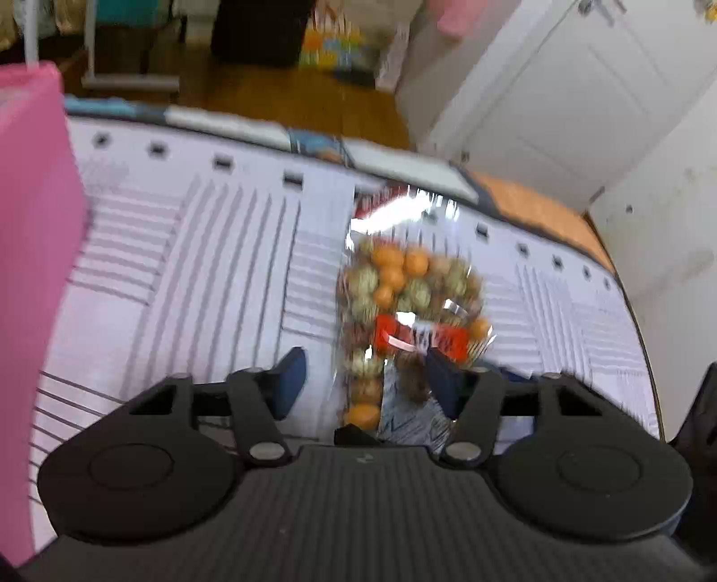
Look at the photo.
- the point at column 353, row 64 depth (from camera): 134.4 centimetres
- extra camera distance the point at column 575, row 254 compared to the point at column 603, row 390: 10.2 centimetres
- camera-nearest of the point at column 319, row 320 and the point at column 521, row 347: the point at column 319, row 320
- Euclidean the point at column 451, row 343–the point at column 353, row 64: 157.4 centimetres
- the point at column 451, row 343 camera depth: 15.9 centimetres
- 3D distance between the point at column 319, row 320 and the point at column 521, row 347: 15.3 centimetres
